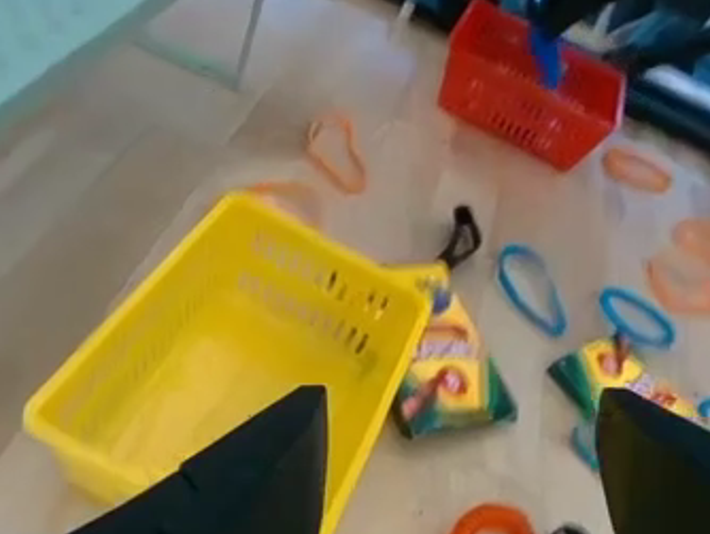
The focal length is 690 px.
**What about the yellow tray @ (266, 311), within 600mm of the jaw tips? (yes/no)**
Yes

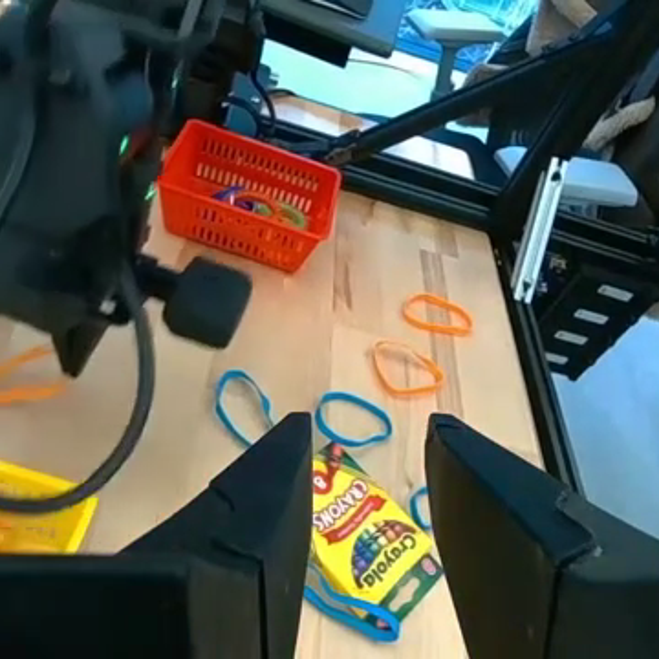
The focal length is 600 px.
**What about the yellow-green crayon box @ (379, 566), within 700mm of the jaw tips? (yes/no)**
Yes

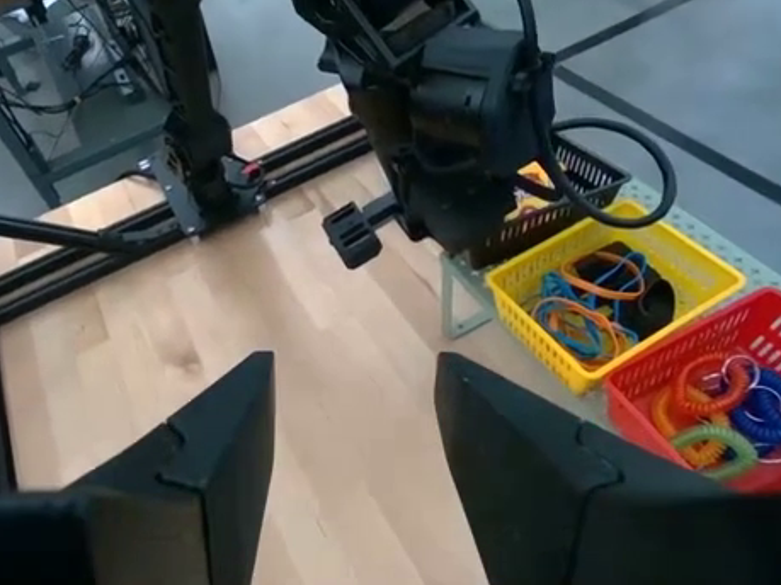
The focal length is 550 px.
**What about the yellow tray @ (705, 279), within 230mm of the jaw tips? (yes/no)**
No

